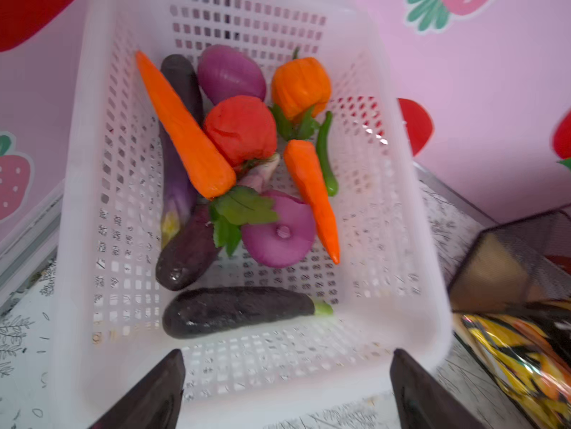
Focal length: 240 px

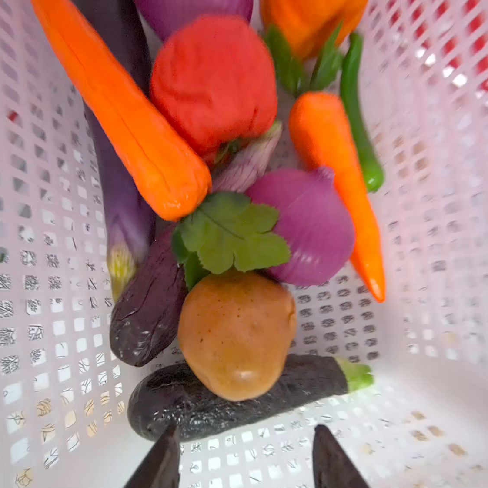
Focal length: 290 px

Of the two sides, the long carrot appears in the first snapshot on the left.
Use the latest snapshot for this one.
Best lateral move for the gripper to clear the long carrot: left.
